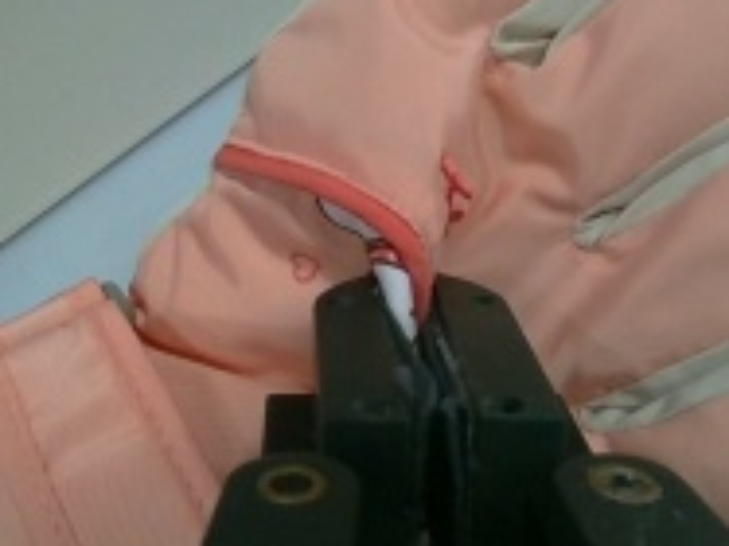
Question: Taking pixel <641, 5> as the closer one, how much farther is pixel <165, 161> (centimetres)? Answer in a sentence.
Answer: It's 12.7cm farther away.

Question: Depth estimate for pixel <563, 68>, please. [centimetres] Answer in a sentence.
Answer: The camera is 10.4cm from pixel <563, 68>.

Question: Depth estimate for pixel <489, 130>, please. [centimetres] Answer in a sentence.
Answer: Pixel <489, 130> sits about 11.1cm away.

